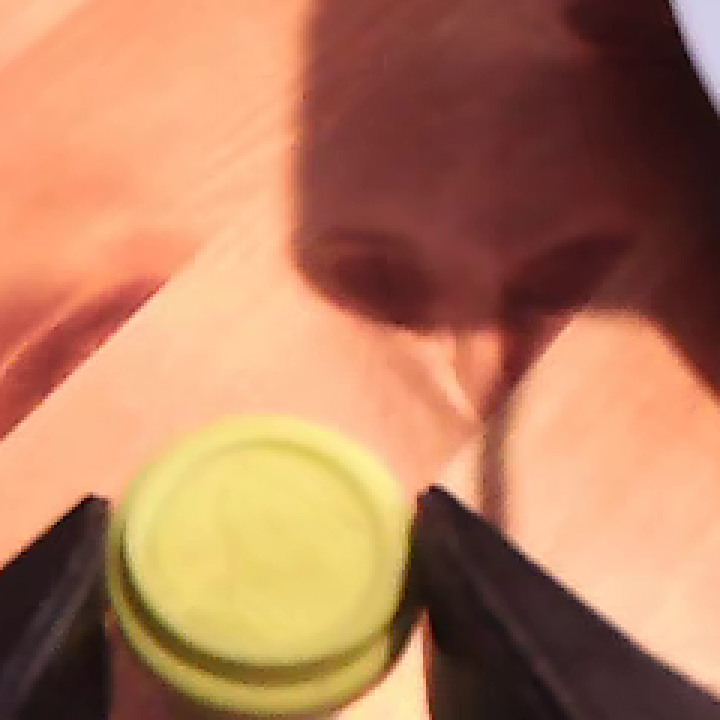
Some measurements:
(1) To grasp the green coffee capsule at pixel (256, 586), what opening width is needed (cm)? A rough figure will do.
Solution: roughly 3 centimeters
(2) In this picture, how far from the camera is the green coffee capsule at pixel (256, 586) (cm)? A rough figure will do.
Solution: roughly 12 centimeters
